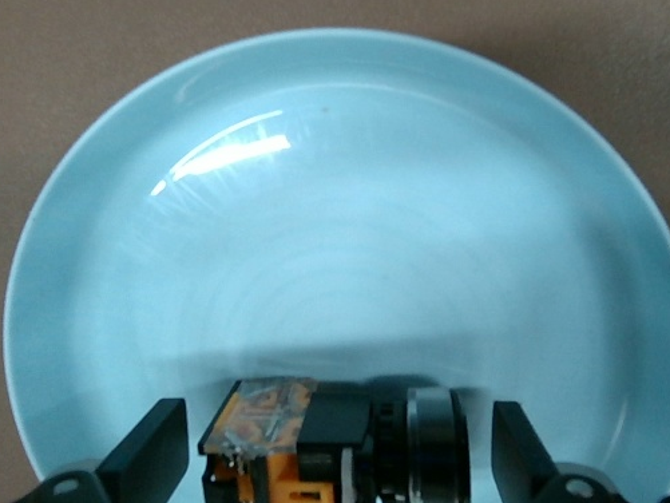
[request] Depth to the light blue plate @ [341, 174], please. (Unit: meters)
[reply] 0.14 metres.
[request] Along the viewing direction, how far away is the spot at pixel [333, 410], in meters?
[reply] 0.14 metres or so.
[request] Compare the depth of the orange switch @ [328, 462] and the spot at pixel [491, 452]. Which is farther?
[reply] The more distant is the spot at pixel [491, 452].
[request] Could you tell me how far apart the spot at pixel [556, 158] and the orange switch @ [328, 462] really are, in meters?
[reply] Best guess: 0.09 metres.
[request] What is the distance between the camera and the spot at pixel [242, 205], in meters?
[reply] The depth is 0.14 metres.
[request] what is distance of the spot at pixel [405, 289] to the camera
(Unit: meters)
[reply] 0.14 metres, roughly.
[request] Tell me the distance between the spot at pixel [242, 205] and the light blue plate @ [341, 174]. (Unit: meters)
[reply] Close to 0.03 metres.
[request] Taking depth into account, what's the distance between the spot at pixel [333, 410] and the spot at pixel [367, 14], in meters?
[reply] I get 0.11 metres.
